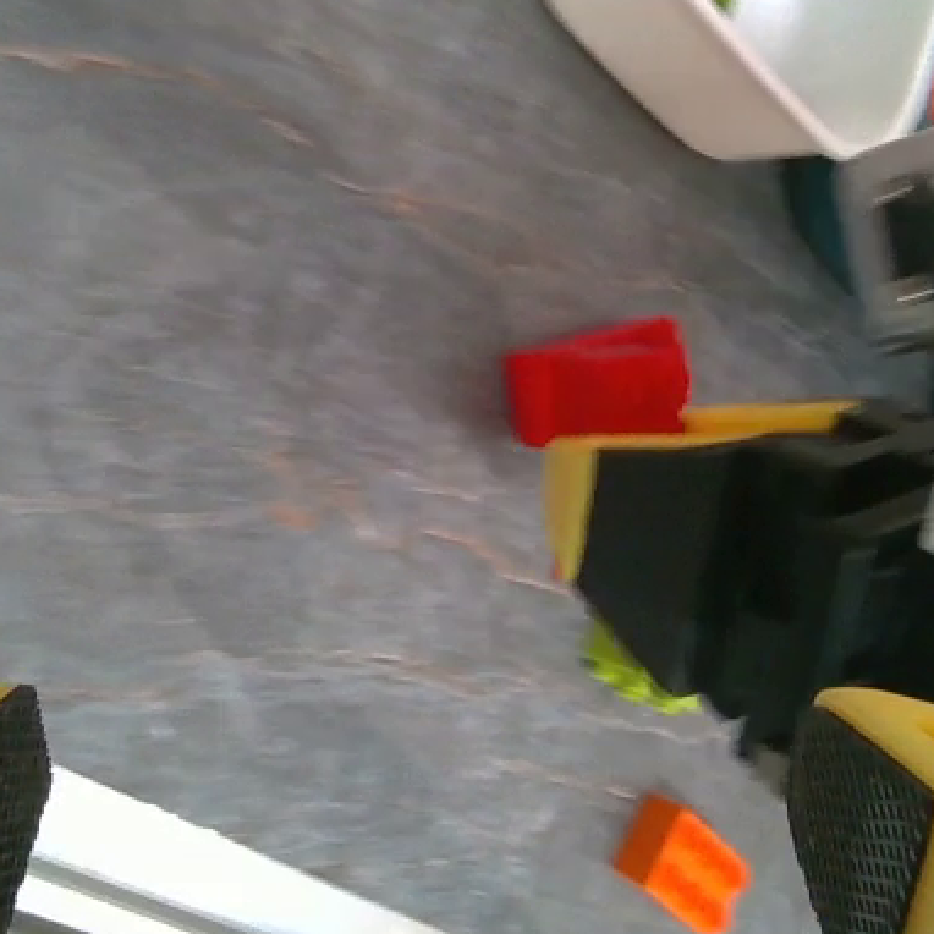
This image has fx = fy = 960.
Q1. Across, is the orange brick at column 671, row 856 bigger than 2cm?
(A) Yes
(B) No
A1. A

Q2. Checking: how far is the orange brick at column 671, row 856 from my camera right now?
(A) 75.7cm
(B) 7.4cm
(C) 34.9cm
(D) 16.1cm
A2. C

